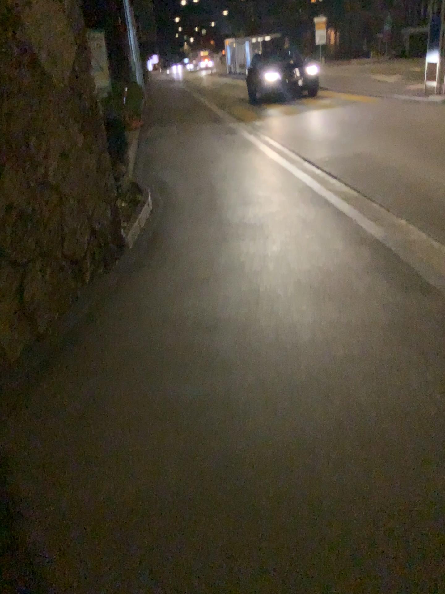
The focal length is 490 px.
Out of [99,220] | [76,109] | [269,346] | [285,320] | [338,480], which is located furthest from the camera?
[99,220]

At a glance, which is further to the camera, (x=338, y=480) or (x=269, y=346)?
(x=269, y=346)

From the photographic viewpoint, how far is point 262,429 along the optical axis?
204cm

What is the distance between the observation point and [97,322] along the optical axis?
3004mm

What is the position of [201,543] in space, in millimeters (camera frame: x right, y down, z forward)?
(-64, 809, 1572)

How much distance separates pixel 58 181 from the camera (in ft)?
10.2

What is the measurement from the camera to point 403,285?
3.21 meters

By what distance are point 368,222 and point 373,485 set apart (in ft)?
10.2

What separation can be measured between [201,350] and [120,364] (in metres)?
0.43

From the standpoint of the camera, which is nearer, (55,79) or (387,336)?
(387,336)

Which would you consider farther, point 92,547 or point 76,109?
point 76,109

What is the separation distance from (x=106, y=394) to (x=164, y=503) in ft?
2.42

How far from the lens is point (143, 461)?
1911 millimetres

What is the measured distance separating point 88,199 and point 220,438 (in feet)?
7.20

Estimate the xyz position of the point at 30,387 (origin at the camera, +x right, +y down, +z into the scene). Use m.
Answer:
(-0.95, 0.48, 2.42)

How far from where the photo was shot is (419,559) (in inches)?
58.4

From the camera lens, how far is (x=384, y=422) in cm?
204

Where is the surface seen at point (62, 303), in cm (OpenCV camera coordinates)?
(-102, 9, 314)

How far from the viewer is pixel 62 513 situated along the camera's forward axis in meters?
1.72

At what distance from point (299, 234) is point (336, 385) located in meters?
2.15

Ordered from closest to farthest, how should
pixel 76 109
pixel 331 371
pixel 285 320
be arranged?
1. pixel 331 371
2. pixel 285 320
3. pixel 76 109

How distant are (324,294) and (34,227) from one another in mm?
1813

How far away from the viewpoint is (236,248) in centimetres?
399
